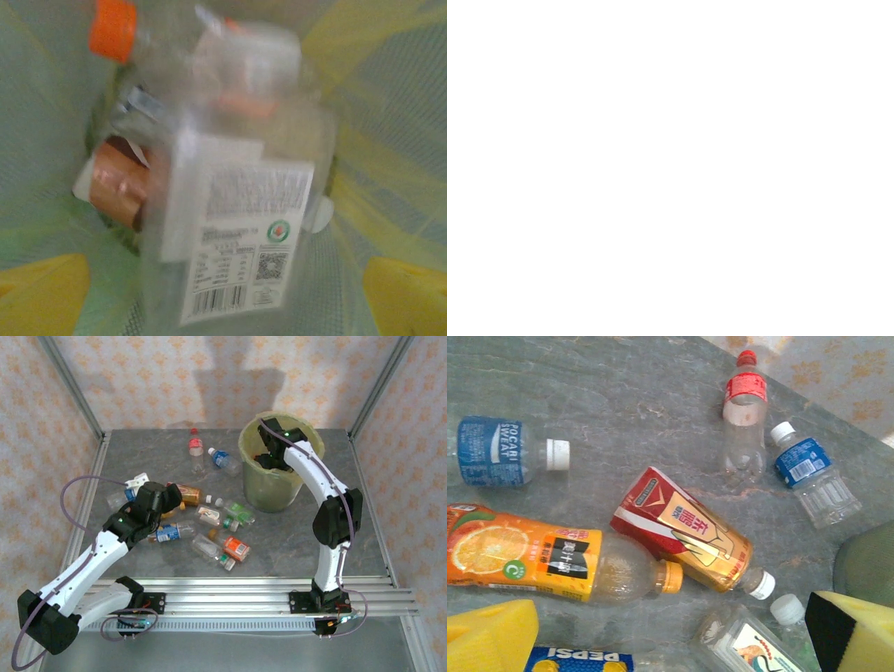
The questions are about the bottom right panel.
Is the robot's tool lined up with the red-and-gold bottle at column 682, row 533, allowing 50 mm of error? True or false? False.
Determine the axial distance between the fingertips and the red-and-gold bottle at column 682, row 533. Around 0.149 m.
